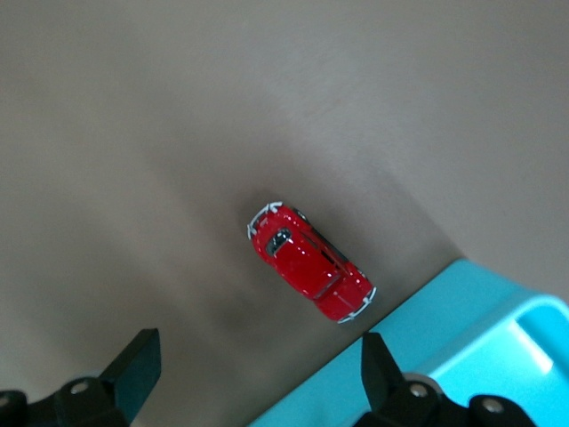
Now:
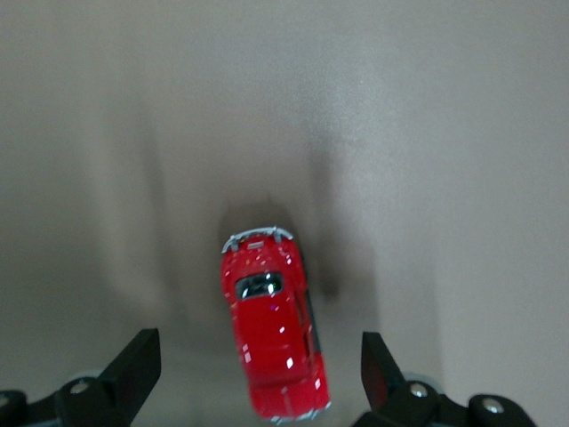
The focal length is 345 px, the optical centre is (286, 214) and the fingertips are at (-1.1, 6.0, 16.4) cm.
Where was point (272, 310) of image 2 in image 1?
[296, 250]
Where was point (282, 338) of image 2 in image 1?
[312, 263]
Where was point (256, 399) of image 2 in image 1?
[326, 312]
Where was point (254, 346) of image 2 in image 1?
[299, 277]
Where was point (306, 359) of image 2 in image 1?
[334, 266]
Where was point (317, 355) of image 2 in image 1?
[346, 262]
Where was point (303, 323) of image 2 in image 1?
[317, 246]
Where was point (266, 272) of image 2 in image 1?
[277, 232]
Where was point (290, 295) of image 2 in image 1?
[300, 236]
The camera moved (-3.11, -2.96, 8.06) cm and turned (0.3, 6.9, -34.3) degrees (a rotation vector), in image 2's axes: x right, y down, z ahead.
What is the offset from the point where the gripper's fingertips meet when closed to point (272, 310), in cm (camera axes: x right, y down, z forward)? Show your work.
Match in image 1: (296, 250)
Lens distortion: small
Corrected for the turn = (296, 250) rotated by (-0.3, -6.9, 34.3) degrees = (234, 239)
Disparity in y = 239 - 310 = -71 px
Pixels from centre = 239 - 214 = 25 px
Depth = (focal length * move down - pixels from centre * move ahead) / disparity = (345 * (-2.96) - 25 * 8.06) / (-71) = (-1021.2 - 201.5) / (-71) = -1222.7 / (-71) = 17.2 cm
Right of the camera = (x - centre x) * depth / focal length = (272 - 286) * 17.2 / 345 = -0.7 cm
Down from the camera = (y - centre y) * depth / focal length = (310 - 214) * 17.2 / 345 = 4.8 cm
From the fingertips = (right, down, depth) - fingertips = (-0.7, 4.8, 17.2) - (-1.1, 6.0, 16.4) = (0.4, -1.2, 0.8) cm
Is that point where the fingertips would close? maybe
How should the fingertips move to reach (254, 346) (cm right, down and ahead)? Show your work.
Match in image 1: (299, 277)
Lens distortion: small
Corrected for the turn = (299, 277) rotated by (-0.3, -6.9, 34.3) degrees = (221, 264)
Disparity in y = 264 - 346 = -82 px
Pixels from centre = 264 - 214 = 50 px
Depth = (focal length * move down - pixels from centre * move ahead) / disparity = (345 * (-2.96) - 50 * 8.06) / (-82) = (-1021.2 - 403) / (-82) = -1424.2 / (-82) = 17.4 cm
Right of the camera = (x - centre x) * depth / focal length = (254 - 286) * 17.4 / 345 = -1.6 cm
Down from the camera = (y - centre y) * depth / focal length = (346 - 214) * 17.4 / 345 = 6.7 cm
From the fingertips = (right, down, depth) - fingertips = (-1.6, 6.7, 17.4) - (-1.1, 6.0, 16.4) = (-0.5, 0.7, 1.0) cm
Is that point where the fingertips would close? maybe
